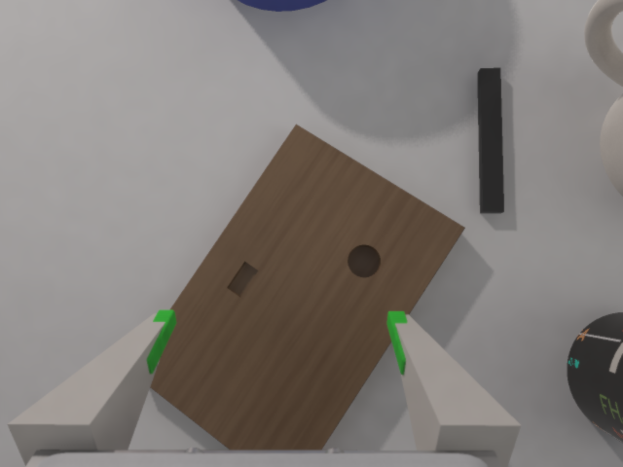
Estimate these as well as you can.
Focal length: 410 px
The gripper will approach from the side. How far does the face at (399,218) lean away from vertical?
90°
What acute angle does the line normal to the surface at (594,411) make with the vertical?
88°
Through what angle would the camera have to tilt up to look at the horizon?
81°
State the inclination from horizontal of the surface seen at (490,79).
0°
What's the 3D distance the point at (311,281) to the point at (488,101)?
12.3 centimeters
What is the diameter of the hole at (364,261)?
1.5 centimeters
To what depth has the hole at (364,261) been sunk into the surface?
1.0 centimeters
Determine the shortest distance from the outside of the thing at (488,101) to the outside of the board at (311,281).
1.3 centimeters
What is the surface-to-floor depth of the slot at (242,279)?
0.4 centimeters
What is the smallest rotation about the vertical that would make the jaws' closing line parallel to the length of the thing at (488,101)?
89°
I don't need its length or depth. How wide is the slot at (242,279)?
0.8 centimeters
